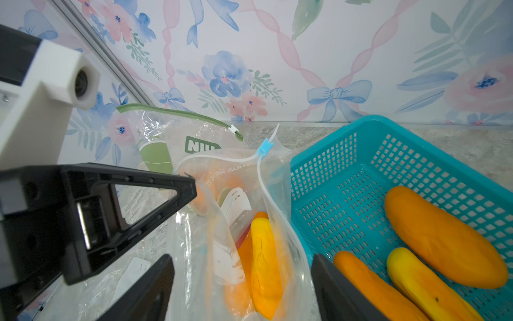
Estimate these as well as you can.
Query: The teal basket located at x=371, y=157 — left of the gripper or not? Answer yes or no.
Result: no
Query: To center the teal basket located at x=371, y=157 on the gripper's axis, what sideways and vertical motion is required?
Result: right by 11.0 inches; down by 3.4 inches
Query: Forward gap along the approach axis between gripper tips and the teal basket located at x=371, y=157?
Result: 11.9 inches
